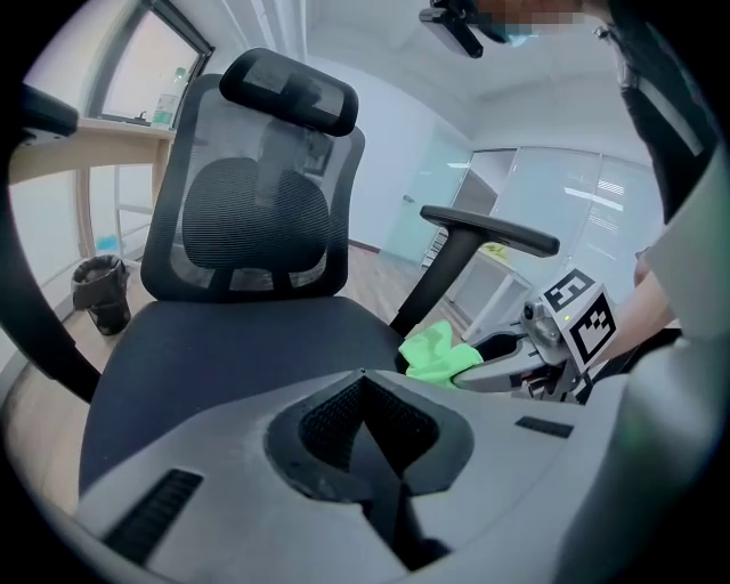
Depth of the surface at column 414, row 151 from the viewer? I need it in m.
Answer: I'd say 2.121 m.
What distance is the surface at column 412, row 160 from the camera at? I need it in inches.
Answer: The camera is 86.2 in from the surface at column 412, row 160.
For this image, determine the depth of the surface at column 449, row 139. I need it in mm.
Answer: 2070 mm or so.
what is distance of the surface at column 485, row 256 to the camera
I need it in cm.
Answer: It's 139.2 cm away.
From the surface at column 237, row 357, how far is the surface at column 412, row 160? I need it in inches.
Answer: Best guess: 117.5 in.
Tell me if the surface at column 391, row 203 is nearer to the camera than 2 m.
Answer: No.
